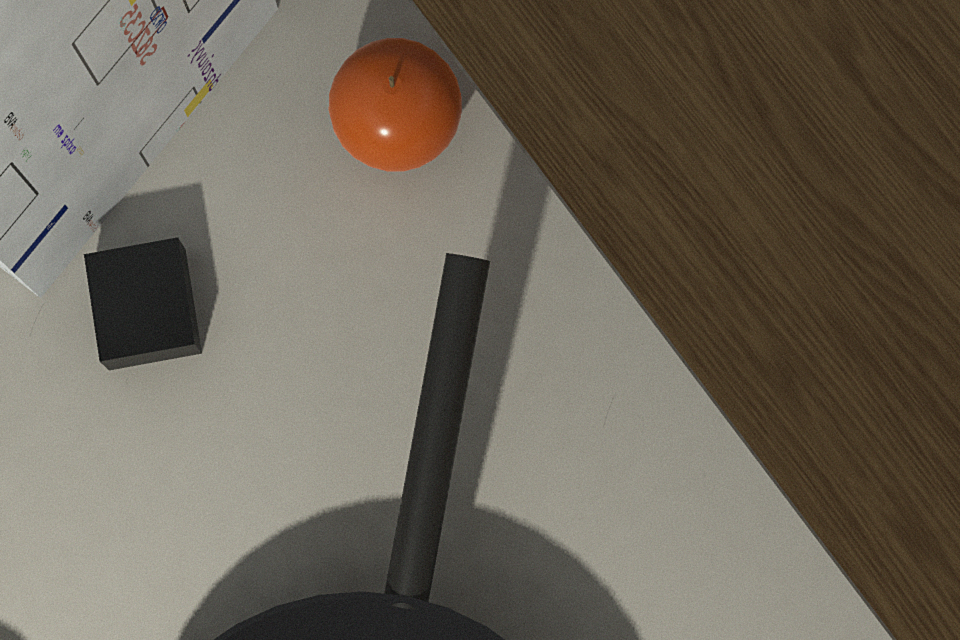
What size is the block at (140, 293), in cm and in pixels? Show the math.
True size ≈ 6.1 cm
Edges: (133, 245), (151, 362)
Apparent size = √((151 - 133)² + (362 - 245)²) = 118 px
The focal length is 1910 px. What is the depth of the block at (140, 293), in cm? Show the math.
Depth = focal length × true size / apparent size = 1910 × 6.1 / 118 = 98.7 cm
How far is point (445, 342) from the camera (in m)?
0.921
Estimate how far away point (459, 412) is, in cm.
92.5
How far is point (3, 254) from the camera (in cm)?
91.2
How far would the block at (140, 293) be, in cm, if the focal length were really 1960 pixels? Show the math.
Depth = focal length × true size / apparent size = 1960 × 6.1 / 118 = 101.3 cm
